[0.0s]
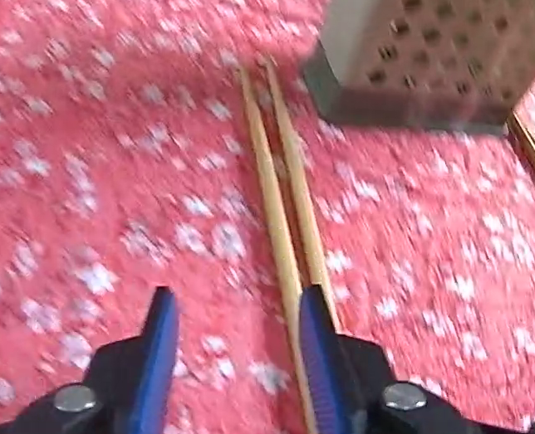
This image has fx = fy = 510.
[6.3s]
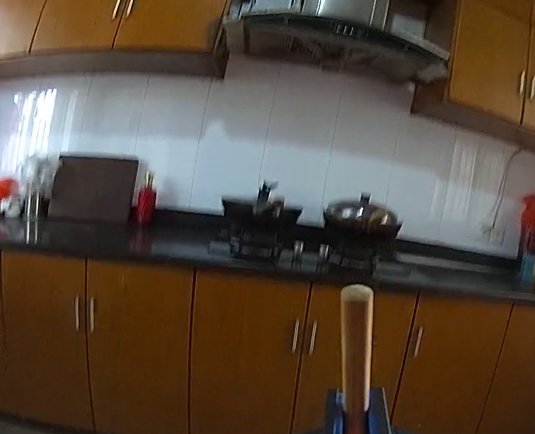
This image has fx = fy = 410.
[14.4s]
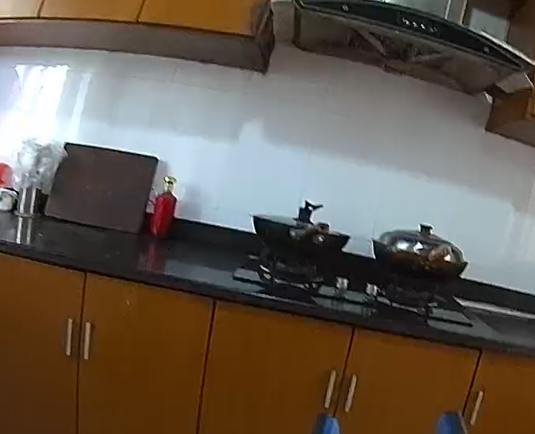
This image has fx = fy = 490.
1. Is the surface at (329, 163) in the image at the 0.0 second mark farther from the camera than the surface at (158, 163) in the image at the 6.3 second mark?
no
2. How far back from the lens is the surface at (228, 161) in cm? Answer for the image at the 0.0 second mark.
22.4
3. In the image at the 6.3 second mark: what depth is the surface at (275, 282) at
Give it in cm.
131.3
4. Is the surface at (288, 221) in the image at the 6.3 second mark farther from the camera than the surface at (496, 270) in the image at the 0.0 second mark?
yes
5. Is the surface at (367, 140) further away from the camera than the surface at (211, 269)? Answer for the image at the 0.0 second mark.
yes
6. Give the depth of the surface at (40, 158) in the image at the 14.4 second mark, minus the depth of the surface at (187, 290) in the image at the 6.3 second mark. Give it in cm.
49.5
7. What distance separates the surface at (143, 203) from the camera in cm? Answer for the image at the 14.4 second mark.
182.7
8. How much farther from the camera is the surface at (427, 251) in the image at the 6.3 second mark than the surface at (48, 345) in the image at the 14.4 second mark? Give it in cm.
57.5
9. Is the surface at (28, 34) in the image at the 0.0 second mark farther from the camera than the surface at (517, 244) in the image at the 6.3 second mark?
no
